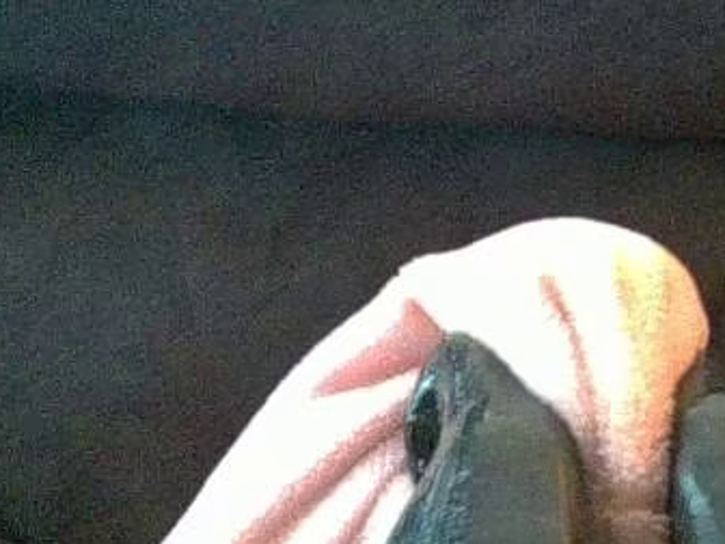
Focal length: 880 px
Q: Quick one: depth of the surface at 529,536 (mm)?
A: 58 mm.
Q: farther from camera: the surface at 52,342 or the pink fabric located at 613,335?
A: That would be the surface at 52,342.
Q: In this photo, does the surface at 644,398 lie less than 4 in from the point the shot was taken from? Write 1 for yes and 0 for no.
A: 1
